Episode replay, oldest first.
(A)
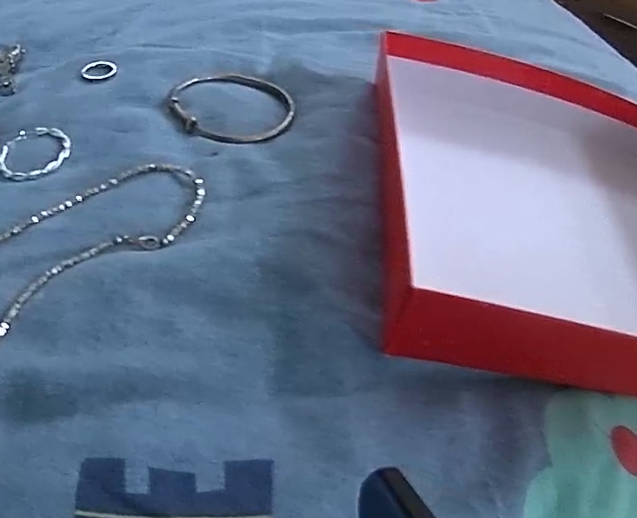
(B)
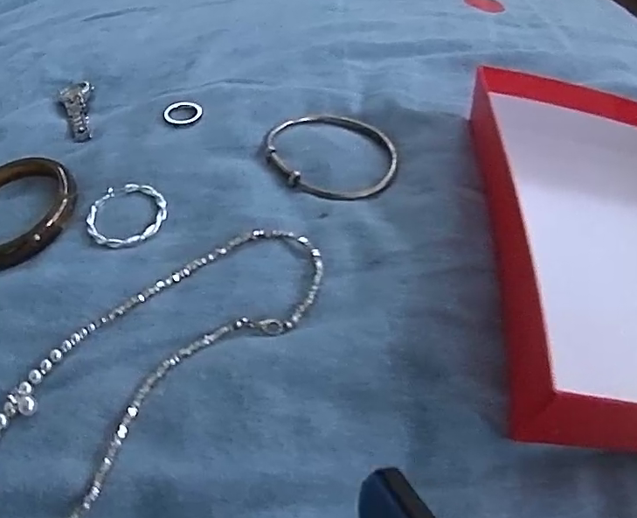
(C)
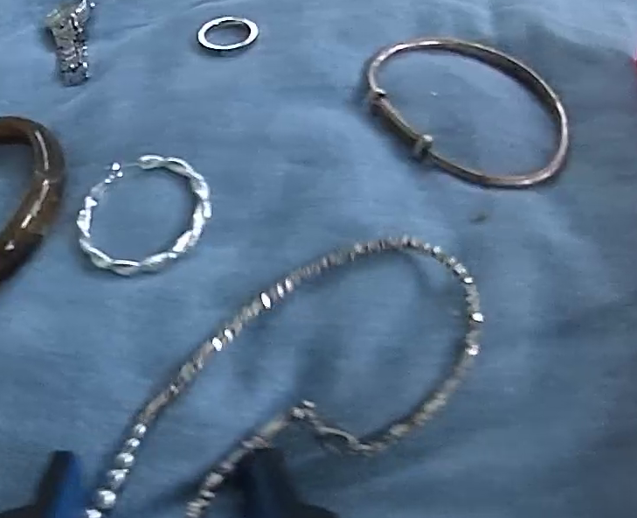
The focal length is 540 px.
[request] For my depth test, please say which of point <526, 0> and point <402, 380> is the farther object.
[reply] point <526, 0>
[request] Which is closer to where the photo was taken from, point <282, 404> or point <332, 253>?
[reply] point <282, 404>
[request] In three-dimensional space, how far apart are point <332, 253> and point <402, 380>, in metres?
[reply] around 0.037 m
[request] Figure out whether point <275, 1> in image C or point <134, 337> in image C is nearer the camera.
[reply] point <134, 337> in image C
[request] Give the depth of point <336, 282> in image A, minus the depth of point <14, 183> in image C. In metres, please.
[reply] 0.052 m
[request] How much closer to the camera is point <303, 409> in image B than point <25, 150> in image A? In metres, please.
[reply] 0.061 m
